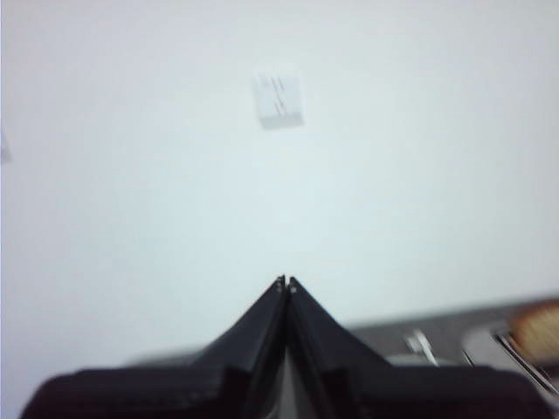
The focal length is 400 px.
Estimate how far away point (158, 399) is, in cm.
5.2
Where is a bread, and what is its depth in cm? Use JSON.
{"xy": [534, 327], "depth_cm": 50.1}
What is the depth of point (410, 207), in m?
0.879
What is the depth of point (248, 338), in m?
0.090
